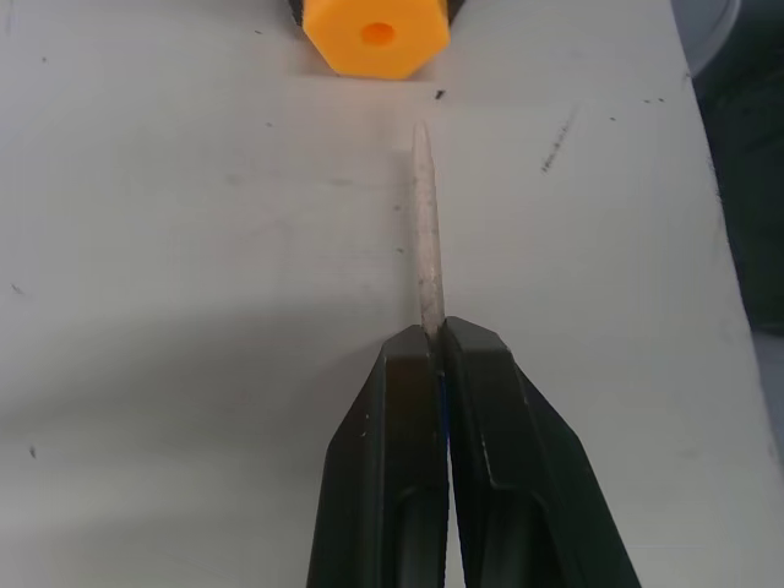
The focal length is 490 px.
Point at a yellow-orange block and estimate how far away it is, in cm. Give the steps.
Location: (385, 39)
Edges: (310, 39), (448, 39)
Span in pixels = 448 - 310 = 138 px
Physical span: about 2.9 cm
Distance from the camera = focal length * physical span / span in pixels = 490 * 2.9 / 138 = 10.3 cm
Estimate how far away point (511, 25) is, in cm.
12.4
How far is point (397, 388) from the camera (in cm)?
7.0
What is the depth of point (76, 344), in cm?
9.8
